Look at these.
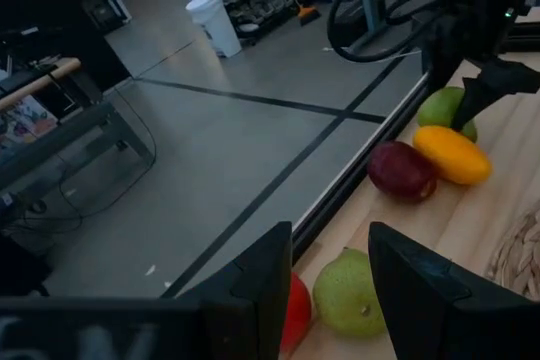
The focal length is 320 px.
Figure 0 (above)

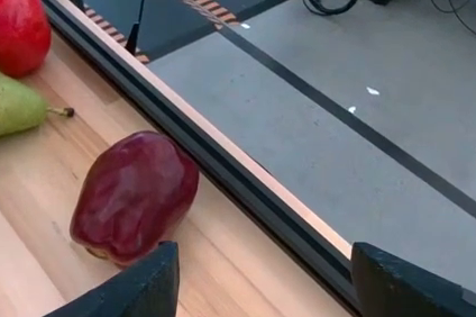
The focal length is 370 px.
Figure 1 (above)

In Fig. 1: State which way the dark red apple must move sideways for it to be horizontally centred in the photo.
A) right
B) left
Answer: A)
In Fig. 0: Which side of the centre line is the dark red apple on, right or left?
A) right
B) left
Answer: A)
